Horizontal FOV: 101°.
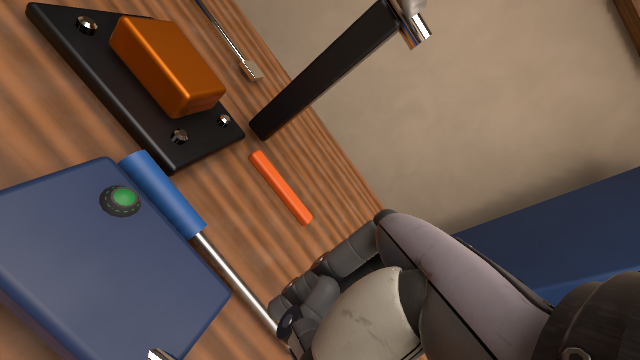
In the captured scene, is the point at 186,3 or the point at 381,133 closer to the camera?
the point at 186,3

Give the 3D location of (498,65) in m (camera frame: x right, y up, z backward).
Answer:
(1.359, 0.872, -2.016)

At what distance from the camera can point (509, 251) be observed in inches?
69.64

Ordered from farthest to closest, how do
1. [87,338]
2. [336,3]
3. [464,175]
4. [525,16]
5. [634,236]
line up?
[464,175] > [336,3] > [525,16] > [634,236] > [87,338]

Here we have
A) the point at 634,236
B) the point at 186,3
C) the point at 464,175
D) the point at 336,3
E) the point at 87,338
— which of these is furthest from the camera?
the point at 464,175

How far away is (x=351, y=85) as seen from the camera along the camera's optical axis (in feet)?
7.943

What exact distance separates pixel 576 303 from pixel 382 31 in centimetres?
41.8

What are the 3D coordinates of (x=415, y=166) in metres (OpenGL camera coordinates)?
(0.917, 0.130, -2.542)

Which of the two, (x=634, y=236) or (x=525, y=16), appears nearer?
(x=634, y=236)

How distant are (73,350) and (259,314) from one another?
206 millimetres

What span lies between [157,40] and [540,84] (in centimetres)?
253.4

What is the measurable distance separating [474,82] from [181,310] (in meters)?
2.475

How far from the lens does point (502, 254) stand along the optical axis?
1.784 metres

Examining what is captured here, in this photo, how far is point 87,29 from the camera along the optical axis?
345 mm

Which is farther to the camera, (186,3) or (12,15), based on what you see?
(186,3)

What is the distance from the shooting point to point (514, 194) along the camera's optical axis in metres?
2.362

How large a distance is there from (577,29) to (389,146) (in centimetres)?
148.8

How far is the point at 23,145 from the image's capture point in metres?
0.270

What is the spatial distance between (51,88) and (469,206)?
2.851 meters

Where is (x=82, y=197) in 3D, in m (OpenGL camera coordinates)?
(-0.210, -0.015, -0.234)

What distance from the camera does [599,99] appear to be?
6.271 ft

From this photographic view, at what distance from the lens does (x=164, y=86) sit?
0.356m

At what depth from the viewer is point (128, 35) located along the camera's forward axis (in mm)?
340
